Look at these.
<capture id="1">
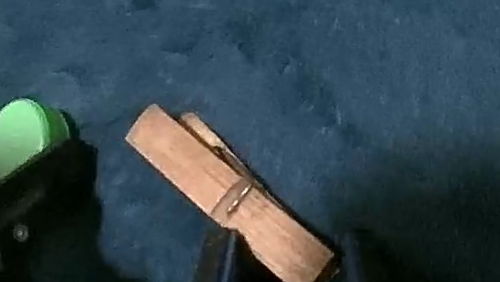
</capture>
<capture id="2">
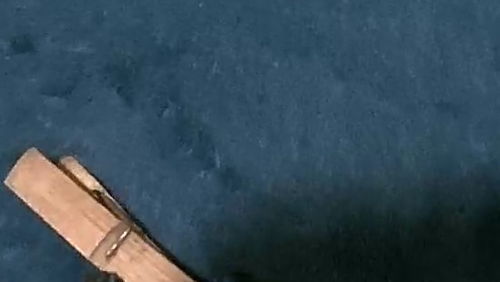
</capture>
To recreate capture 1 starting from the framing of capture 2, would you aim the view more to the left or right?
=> Left
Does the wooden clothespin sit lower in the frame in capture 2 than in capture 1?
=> Yes
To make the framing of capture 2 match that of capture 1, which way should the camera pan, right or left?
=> Left
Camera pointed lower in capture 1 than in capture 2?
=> Yes
